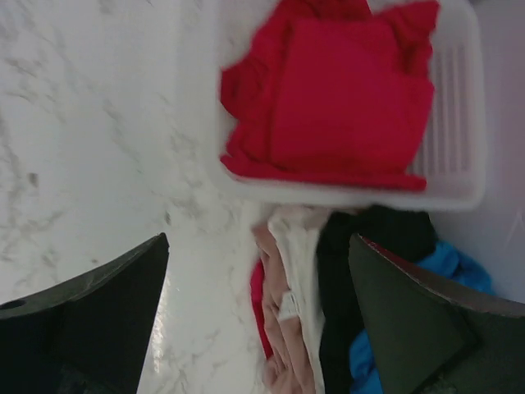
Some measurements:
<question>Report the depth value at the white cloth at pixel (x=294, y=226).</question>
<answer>Somewhere near 0.335 meters.</answer>
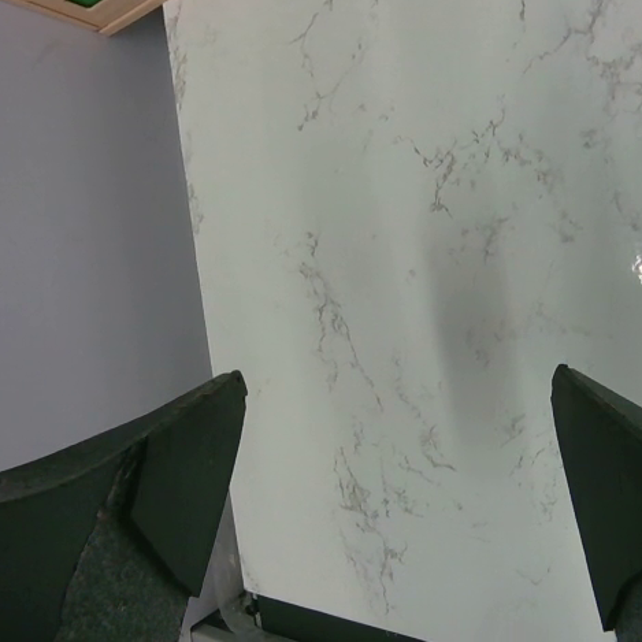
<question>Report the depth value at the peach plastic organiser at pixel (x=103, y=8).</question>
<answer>Somewhere near 0.308 meters.</answer>
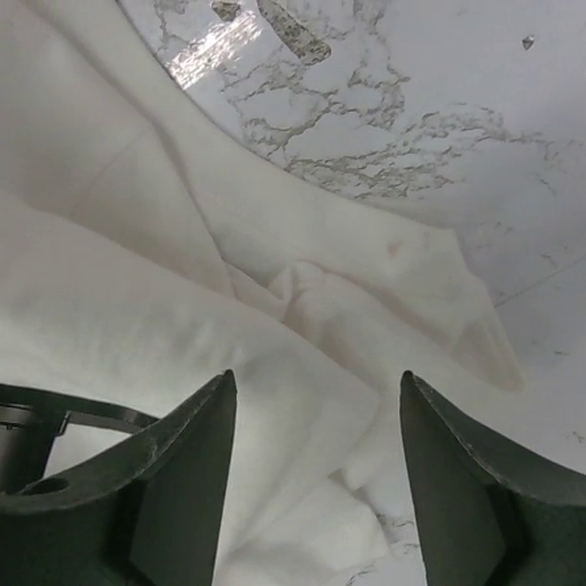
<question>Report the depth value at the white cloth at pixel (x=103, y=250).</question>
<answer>Somewhere near 0.143 meters.</answer>
